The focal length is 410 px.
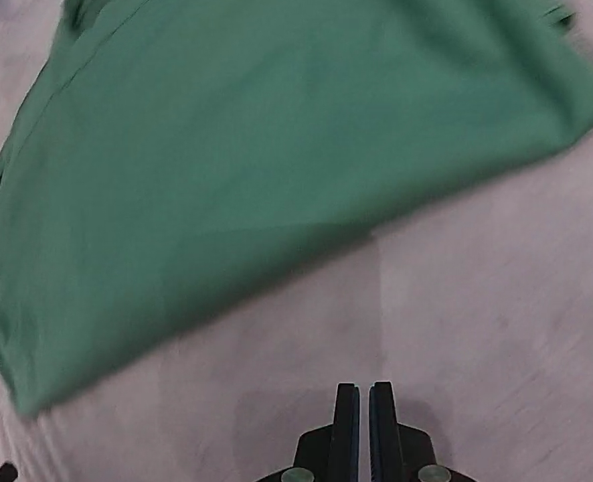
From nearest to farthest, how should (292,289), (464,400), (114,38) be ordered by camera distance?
(464,400)
(292,289)
(114,38)

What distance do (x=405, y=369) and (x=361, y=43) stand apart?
0.468 ft

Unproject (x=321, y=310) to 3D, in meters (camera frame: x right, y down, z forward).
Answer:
(0.010, 0.028, 0.166)

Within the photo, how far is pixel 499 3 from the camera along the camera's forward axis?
134 mm

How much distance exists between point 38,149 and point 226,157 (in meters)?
0.232

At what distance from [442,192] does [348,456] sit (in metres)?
0.101

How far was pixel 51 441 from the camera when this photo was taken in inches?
11.15

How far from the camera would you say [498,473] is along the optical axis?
11.3 cm

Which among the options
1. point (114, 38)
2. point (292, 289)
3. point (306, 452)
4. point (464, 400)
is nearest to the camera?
point (306, 452)

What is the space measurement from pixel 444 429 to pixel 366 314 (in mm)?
53

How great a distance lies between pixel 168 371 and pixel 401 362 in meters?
0.138

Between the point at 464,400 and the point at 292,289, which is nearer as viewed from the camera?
the point at 464,400

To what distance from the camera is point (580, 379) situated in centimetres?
10.6

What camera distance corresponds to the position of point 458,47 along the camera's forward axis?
146mm

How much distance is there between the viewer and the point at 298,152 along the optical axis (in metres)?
0.181

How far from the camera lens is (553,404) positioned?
109 millimetres

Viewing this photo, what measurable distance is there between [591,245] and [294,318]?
0.122 m

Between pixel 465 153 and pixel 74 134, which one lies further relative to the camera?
pixel 74 134

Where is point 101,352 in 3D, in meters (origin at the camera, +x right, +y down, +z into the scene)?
(-0.128, 0.067, 0.234)

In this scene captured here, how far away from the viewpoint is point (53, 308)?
10.87 inches

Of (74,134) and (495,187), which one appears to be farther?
(74,134)

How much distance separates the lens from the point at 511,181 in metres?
0.131

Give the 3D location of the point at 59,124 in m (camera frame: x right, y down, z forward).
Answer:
(-0.201, -0.102, 0.292)
